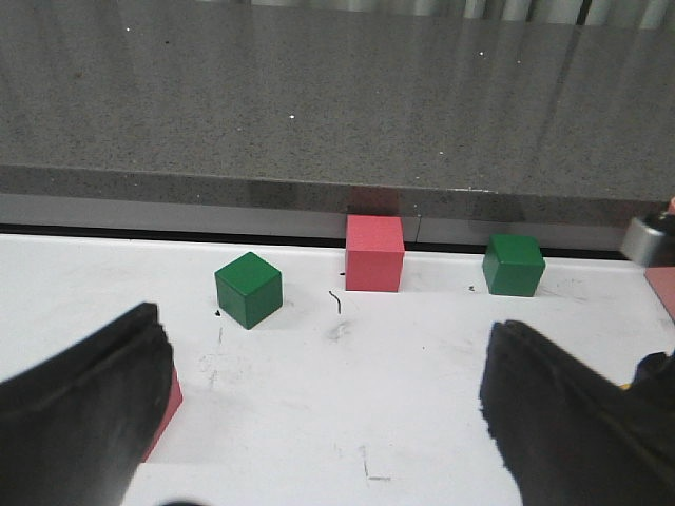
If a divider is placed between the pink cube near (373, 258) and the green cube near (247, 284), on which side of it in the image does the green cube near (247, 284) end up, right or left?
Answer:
left
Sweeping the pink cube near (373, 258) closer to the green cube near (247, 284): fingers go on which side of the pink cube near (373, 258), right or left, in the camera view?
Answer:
right
